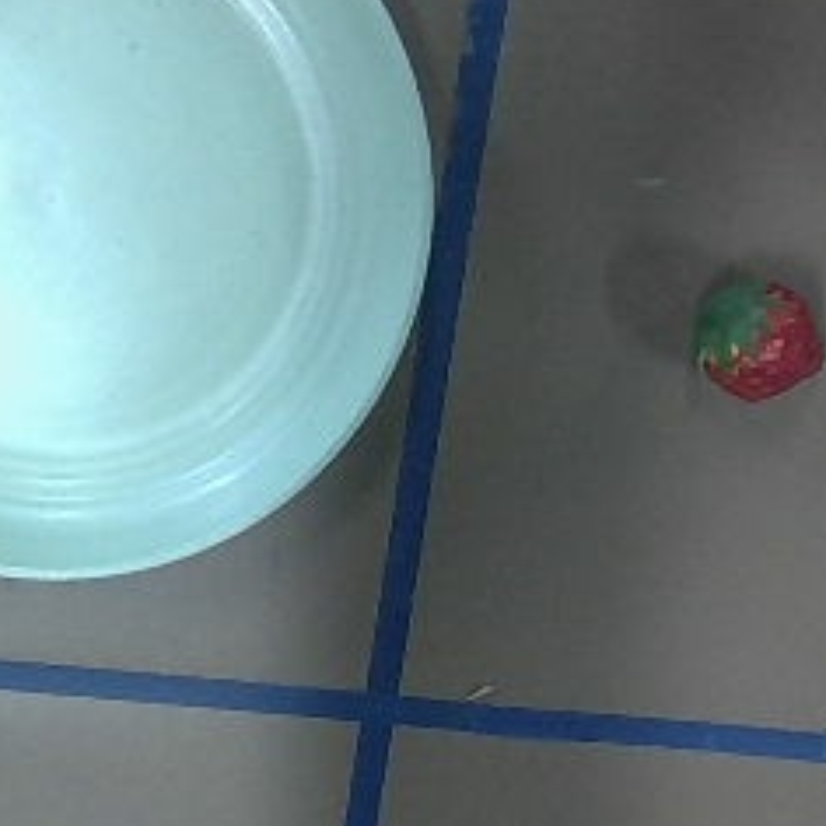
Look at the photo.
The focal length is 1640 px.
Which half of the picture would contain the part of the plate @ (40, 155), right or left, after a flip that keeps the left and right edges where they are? left
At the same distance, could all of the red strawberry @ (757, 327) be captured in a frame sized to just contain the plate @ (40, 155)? yes
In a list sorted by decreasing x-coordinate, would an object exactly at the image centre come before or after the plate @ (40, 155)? before
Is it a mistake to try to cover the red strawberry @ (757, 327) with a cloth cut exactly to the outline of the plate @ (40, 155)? no
